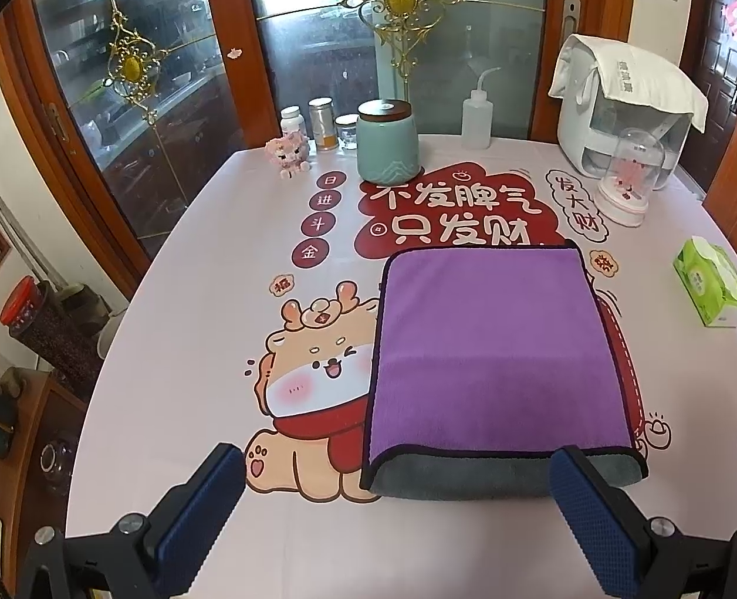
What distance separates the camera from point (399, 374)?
380 mm

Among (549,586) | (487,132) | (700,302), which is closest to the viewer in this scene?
(549,586)

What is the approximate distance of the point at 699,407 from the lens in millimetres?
297

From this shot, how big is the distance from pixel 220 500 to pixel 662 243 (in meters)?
0.716

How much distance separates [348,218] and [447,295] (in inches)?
8.77

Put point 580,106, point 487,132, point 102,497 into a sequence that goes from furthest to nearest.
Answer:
point 487,132
point 580,106
point 102,497

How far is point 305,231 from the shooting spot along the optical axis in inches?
22.19

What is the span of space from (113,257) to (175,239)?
32.00 inches

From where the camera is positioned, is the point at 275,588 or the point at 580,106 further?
the point at 580,106

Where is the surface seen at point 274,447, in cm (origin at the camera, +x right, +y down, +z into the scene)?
(-10.0, 15.1, 34.5)

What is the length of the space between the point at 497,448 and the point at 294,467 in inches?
8.01

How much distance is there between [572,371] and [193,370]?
0.460 meters

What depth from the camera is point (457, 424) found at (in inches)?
13.22

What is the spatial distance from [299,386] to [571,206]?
0.536 meters

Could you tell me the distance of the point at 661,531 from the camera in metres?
0.050

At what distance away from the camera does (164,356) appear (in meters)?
0.438

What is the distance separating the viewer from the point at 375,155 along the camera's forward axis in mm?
577

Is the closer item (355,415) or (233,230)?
(355,415)

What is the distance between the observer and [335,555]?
0.878 feet

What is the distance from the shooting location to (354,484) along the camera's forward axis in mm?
312

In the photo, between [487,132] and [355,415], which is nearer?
[355,415]

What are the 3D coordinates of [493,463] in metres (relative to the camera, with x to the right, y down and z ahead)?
(0.117, 0.152, 0.300)

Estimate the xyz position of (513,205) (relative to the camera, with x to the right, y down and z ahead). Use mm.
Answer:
(240, -166, 564)
